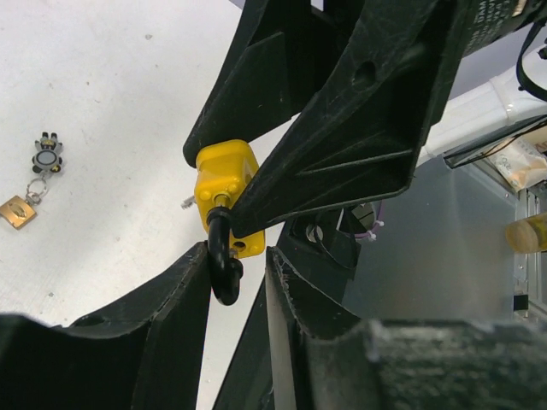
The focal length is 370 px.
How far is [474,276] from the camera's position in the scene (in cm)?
73.0

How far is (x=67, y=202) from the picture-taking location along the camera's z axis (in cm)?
42.3

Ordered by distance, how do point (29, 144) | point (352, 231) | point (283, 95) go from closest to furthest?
point (283, 95)
point (29, 144)
point (352, 231)

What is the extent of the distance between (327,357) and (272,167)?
0.102 m

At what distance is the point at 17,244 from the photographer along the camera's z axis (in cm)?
38.4

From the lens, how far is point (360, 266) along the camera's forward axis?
23.55 inches

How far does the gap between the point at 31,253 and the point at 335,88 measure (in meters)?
0.400

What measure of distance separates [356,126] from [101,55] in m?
0.494

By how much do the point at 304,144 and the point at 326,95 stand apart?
1.8 centimetres

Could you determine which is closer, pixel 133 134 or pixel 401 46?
pixel 401 46

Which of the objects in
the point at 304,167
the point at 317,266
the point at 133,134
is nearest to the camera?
the point at 304,167

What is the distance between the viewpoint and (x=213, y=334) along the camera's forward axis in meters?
0.453

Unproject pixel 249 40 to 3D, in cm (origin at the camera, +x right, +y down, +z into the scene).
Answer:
(-1.0, -7.1, 15.9)

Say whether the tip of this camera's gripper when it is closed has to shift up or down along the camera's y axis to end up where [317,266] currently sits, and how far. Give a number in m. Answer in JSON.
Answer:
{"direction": "down", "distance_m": 0.072}

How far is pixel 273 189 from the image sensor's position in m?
0.144

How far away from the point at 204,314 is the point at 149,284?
38mm

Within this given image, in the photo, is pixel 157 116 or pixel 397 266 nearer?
pixel 157 116

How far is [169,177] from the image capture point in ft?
1.627

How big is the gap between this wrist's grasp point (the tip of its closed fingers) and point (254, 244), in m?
0.023

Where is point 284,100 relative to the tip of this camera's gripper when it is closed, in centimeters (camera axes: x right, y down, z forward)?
(2.0, -7.2, 4.1)

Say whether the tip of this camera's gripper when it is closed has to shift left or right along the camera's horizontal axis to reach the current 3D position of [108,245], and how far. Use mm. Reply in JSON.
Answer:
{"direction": "left", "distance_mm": 182}

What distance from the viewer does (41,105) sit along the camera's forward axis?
1.464 ft

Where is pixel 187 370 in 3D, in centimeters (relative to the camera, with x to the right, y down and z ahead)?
(-2.4, 4.6, 10.0)

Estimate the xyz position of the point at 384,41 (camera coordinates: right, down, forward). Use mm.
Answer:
(32, -48, 111)

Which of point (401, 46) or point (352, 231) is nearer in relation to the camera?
point (401, 46)

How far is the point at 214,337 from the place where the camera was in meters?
0.453

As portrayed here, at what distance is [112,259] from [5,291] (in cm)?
11.1
